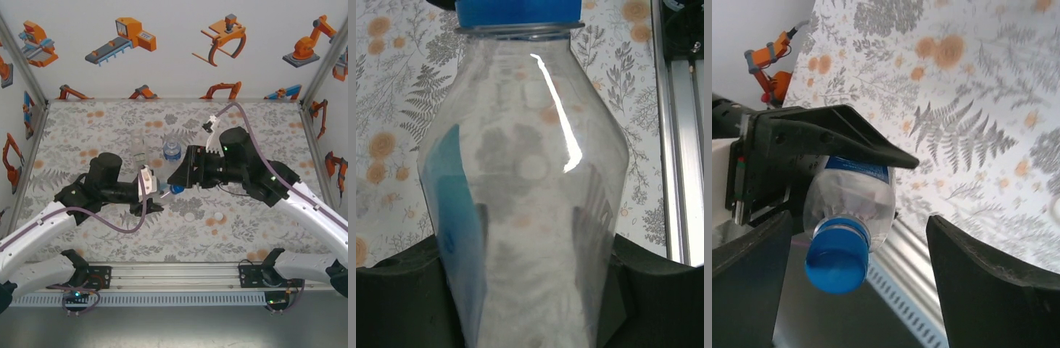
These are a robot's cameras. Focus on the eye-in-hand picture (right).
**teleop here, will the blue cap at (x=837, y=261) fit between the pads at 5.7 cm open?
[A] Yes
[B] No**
[A]

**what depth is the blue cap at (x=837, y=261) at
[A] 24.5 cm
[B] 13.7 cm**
[B]

